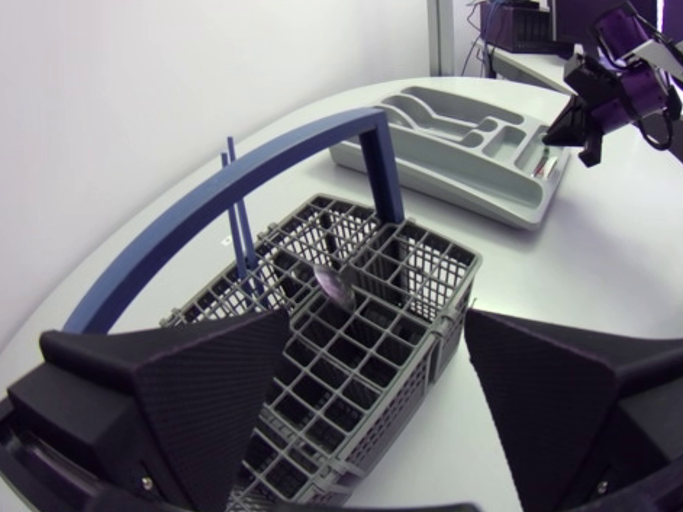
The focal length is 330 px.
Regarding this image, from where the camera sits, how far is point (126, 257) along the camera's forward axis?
99mm

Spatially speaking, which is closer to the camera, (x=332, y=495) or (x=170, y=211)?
(x=170, y=211)

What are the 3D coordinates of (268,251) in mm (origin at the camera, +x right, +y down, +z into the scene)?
(-56, -3, 248)

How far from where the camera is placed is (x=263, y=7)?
56.7cm

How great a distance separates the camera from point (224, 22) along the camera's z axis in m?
0.52

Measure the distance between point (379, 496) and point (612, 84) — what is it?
45.4 cm

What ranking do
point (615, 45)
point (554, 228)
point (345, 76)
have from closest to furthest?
point (615, 45) → point (554, 228) → point (345, 76)

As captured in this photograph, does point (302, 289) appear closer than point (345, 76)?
Yes

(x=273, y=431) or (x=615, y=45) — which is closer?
(x=273, y=431)

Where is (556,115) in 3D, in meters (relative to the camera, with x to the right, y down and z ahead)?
(0.473, -0.309, 0.568)

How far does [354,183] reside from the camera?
1.598 feet

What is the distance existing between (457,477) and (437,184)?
0.33m

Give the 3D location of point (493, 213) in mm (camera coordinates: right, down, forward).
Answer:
(185, -50, 368)

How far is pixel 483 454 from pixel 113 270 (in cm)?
26.7

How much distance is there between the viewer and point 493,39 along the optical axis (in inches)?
40.40

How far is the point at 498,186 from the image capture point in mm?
411

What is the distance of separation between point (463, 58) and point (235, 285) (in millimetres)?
1471

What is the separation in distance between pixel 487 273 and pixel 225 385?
0.32 meters

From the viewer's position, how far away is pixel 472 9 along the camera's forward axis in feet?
3.60

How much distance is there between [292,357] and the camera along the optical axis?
177 millimetres

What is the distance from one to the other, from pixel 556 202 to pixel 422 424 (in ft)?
1.13

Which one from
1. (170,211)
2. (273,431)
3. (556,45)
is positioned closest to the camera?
(170,211)

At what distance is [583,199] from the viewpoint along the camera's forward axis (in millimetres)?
377
